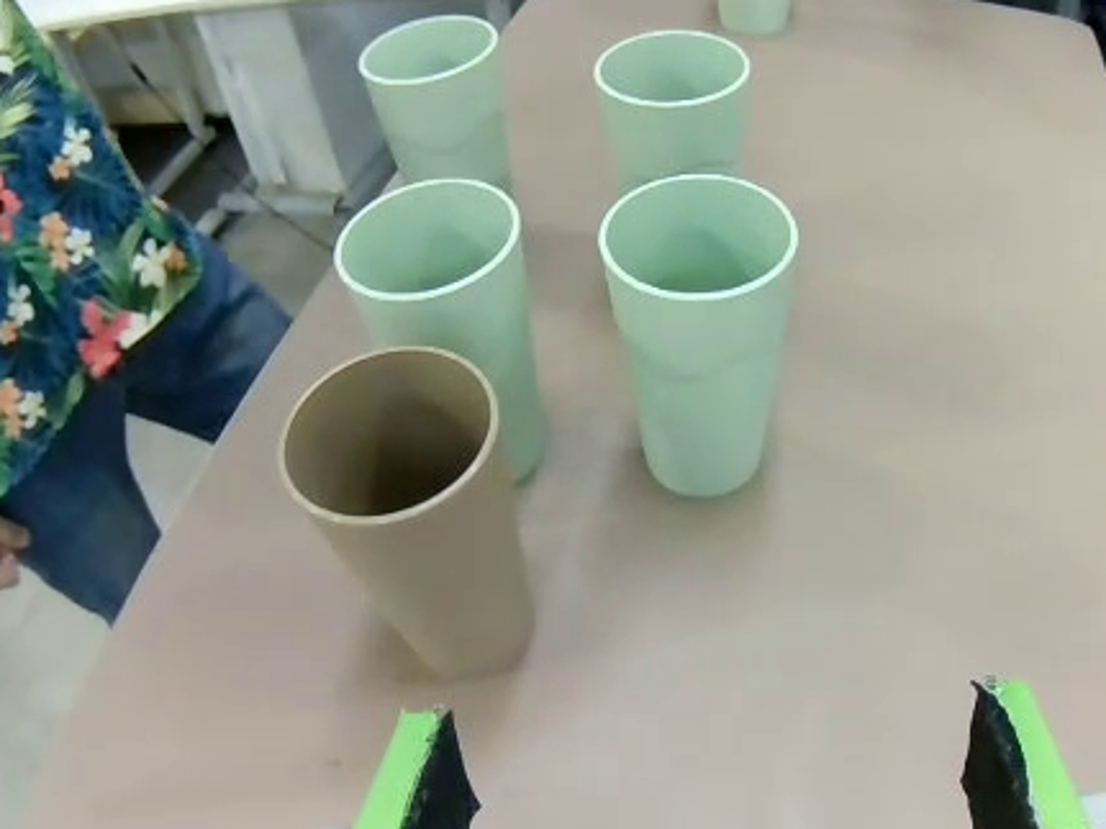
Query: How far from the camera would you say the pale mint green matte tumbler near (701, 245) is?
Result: about 45.7 centimetres
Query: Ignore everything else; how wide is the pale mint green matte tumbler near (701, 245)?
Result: about 7.5 centimetres
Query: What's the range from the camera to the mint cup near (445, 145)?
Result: about 55.9 centimetres
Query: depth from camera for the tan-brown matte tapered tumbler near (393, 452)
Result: about 40.7 centimetres
